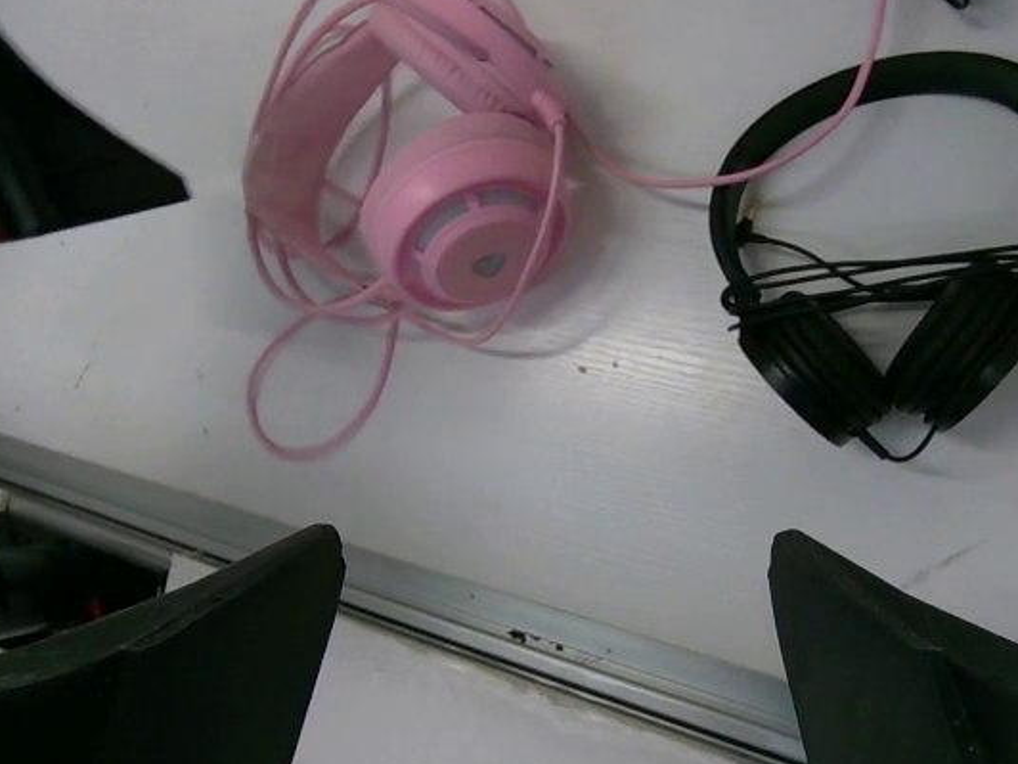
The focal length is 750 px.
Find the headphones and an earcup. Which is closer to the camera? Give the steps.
Headphones: pixel (988, 297), depth ≈ 27.5 cm
Earcup: pixel (452, 213), depth ≈ 33.8 cm
Comparison: 27.5 < 33.8
Closer: headphones
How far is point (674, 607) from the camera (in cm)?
38.5
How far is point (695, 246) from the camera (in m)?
0.38
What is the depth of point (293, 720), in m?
0.13
